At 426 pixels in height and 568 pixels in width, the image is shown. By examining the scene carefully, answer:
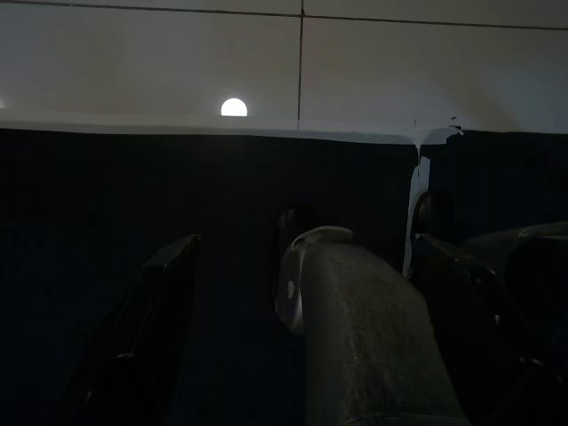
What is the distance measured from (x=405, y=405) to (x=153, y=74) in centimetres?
64.0

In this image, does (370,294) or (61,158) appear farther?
(61,158)

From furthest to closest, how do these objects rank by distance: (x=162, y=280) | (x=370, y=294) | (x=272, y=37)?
(x=272, y=37), (x=370, y=294), (x=162, y=280)

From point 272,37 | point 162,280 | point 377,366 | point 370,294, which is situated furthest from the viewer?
point 272,37

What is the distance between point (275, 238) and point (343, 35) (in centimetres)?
37.2

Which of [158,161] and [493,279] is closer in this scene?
[493,279]

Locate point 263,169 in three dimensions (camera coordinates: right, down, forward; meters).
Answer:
(-0.042, -0.073, 0.642)

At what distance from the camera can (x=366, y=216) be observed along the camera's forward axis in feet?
2.182

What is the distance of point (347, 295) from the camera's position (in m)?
0.174

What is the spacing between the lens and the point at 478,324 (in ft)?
0.245

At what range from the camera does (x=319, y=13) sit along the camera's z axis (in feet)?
2.024

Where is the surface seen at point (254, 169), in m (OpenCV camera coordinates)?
(-0.058, -0.073, 0.641)

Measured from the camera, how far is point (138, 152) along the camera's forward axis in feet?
2.057

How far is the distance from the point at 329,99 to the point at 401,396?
0.582m

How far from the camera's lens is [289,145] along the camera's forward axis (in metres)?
0.640

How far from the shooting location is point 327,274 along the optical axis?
20.7 cm

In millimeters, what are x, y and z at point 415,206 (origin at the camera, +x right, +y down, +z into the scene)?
(237, -9, 668)

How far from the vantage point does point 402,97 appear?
0.642 metres

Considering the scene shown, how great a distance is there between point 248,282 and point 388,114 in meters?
0.393

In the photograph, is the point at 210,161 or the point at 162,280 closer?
the point at 162,280

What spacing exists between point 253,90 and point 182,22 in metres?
0.162

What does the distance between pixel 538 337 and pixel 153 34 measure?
685mm

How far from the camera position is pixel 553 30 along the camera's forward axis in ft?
2.131
